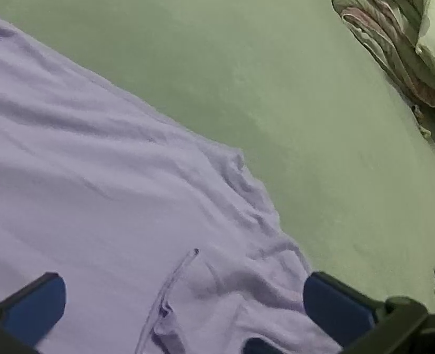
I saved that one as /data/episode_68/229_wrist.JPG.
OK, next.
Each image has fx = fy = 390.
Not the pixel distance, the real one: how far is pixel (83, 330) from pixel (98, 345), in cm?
1.0 cm.
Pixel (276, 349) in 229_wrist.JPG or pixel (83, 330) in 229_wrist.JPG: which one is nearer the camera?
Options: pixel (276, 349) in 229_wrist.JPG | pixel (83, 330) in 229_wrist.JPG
pixel (83, 330) in 229_wrist.JPG
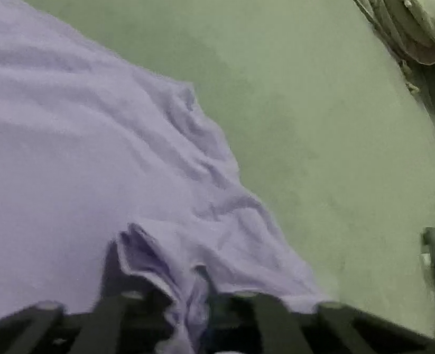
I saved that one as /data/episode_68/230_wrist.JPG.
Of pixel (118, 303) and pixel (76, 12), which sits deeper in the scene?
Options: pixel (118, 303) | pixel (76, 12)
pixel (76, 12)
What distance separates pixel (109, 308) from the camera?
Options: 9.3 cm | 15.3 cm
9.3 cm
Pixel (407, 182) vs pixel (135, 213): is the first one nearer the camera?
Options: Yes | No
No
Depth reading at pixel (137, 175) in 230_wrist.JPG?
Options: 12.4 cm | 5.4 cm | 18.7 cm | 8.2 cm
18.7 cm
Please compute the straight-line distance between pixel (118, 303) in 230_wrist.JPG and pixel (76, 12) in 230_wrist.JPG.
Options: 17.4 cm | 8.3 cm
17.4 cm
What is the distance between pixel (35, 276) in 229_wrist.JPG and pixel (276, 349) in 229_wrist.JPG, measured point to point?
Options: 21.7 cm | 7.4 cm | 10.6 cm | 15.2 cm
15.2 cm
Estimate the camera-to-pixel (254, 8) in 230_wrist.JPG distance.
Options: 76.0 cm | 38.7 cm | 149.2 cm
38.7 cm
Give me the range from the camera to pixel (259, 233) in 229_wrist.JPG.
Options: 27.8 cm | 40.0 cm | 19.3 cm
27.8 cm
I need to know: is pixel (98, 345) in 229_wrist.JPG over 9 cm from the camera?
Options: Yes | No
Yes
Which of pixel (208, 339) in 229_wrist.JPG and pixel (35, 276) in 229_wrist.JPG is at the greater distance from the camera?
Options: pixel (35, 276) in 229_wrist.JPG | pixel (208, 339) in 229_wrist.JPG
pixel (208, 339) in 229_wrist.JPG
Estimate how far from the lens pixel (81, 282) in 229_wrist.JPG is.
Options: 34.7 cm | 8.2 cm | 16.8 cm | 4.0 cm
16.8 cm
